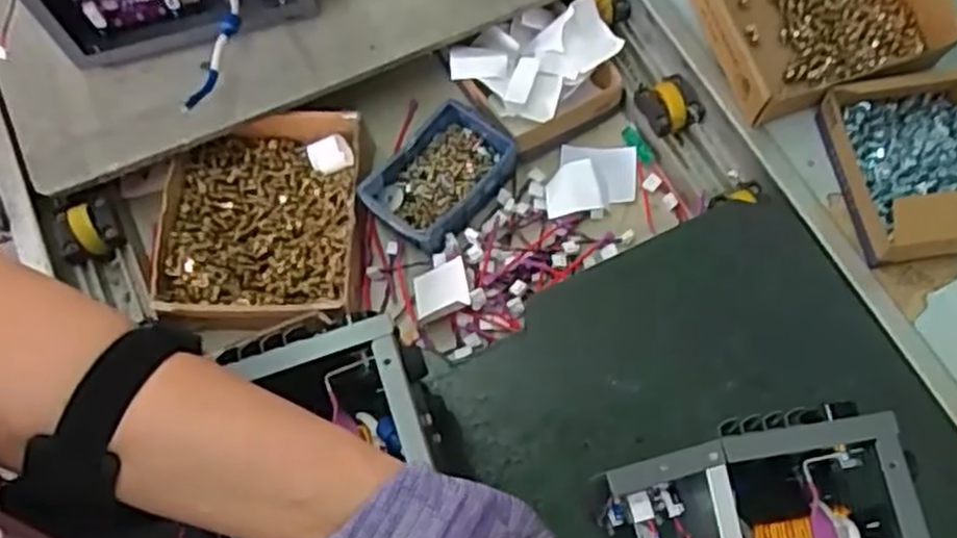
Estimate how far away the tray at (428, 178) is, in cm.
75.7
